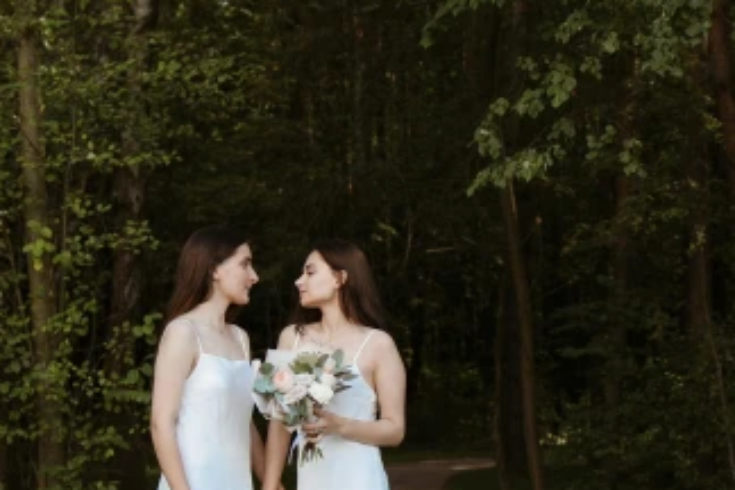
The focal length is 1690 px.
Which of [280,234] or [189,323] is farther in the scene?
[280,234]

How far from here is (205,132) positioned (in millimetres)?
21234

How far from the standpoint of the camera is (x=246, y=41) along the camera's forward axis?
16.6 metres

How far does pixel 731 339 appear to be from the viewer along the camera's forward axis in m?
19.8

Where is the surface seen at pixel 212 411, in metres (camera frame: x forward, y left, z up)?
(6.55, 0.60, -0.65)

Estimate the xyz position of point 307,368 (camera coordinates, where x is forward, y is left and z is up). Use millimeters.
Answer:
(6409, 227, -468)

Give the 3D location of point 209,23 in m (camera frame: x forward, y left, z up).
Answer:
(19.23, 1.77, 2.49)

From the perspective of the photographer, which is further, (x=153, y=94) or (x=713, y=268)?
(x=713, y=268)

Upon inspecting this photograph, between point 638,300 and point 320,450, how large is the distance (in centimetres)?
1581

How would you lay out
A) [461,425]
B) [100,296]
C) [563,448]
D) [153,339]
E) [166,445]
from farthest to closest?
[461,425] → [563,448] → [100,296] → [153,339] → [166,445]

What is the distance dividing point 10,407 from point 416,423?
31.6 m

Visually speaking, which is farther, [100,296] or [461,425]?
[461,425]

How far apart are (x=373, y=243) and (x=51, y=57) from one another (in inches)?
561

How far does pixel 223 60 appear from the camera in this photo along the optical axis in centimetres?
1384

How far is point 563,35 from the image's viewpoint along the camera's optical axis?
38.5 feet

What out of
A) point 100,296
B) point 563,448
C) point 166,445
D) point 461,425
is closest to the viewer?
point 166,445

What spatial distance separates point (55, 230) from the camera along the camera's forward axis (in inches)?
563

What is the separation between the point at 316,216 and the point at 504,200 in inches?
111

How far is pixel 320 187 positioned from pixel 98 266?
4647 mm

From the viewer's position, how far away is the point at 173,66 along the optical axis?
13.6 m

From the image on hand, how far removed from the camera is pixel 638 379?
2143 centimetres

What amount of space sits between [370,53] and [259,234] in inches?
201

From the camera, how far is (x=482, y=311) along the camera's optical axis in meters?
45.2
